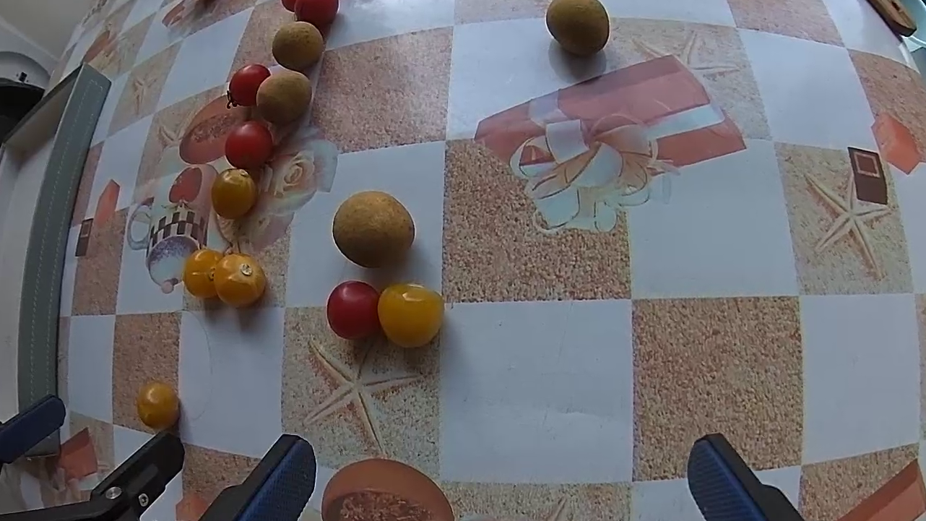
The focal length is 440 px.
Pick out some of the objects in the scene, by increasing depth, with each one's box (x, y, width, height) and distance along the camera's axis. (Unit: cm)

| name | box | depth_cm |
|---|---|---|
| brown round fruit | [332, 191, 83, 77] | 13.8 |
| yellow cherry tomato | [378, 283, 65, 65] | 13.9 |
| red cherry tomato | [326, 281, 53, 59] | 14.3 |
| yellow cherry tomato | [214, 254, 52, 53] | 15.1 |
| yellow cherry tomato | [183, 247, 39, 51] | 15.3 |
| yellow cherry tomato | [211, 168, 47, 52] | 15.7 |
| brown round fruit | [256, 70, 55, 54] | 15.8 |
| red cherry tomato | [225, 121, 49, 49] | 15.9 |
| brown round fruit | [272, 21, 52, 51] | 16.1 |
| red cherry tomato | [228, 64, 42, 42] | 16.3 |

